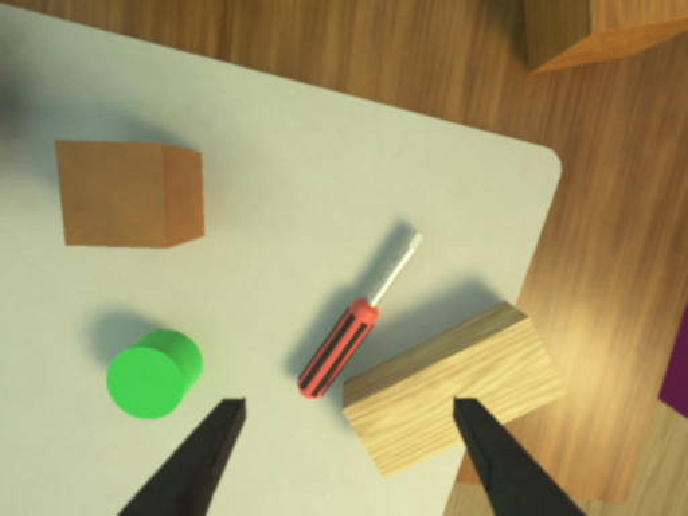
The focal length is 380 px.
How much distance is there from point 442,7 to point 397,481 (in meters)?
0.294

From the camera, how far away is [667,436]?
95.7 centimetres

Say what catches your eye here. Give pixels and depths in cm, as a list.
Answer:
- cylinder (155, 374): 21.7 cm
- block (442, 368): 21.1 cm
- screwdriver (352, 327): 22.2 cm

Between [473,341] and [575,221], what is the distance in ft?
0.321

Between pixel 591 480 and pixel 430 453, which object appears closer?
pixel 430 453

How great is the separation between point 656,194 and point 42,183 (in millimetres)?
364

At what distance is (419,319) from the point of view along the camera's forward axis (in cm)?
23.9

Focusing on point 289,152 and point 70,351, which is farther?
point 70,351

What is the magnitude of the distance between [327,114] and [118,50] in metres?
0.121

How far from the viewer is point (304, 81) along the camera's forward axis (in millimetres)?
217

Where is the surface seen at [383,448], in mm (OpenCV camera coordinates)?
(23, 109, 220)

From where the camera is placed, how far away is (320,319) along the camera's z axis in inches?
9.45

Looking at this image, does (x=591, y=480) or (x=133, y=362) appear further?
(x=591, y=480)

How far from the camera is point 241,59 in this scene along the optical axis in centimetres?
21.5

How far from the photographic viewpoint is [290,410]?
0.252m

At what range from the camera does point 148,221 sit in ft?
0.594

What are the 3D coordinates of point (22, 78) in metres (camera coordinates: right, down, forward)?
(-0.182, -0.102, 0.216)

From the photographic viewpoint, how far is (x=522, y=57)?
0.213m
